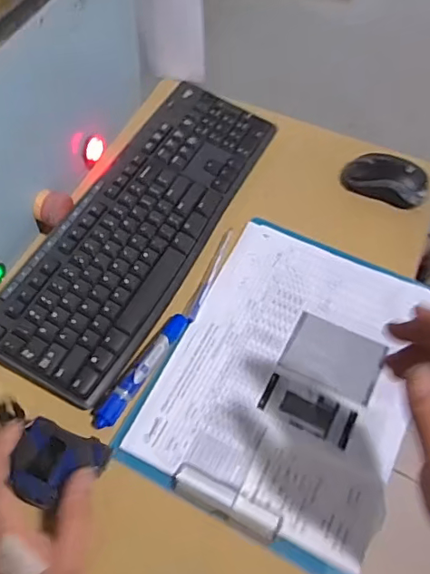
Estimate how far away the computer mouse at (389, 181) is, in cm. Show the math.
Edges: (345, 164), (428, 193)
True size across the line of sight ≈ 10.4 cm
Size in pixels = sqrt((428 - 345)^2 + (193 - 164)^2) = 88 px
Focal length ≈ 520 px
Depth = focal length * true size / size in pixels = 520 * 10.4 / 88 = 61.5 cm
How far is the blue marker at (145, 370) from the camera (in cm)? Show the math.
Edges: (183, 314), (96, 429)
True size across the line of sight ≈ 13.7 cm
Size in pixels = sqrt((183 - 96)^2 + (429 - 314)^2) = 144 px
Depth = focal length * true size / size in pixels = 520 * 13.7 / 144 = 49.5 cm
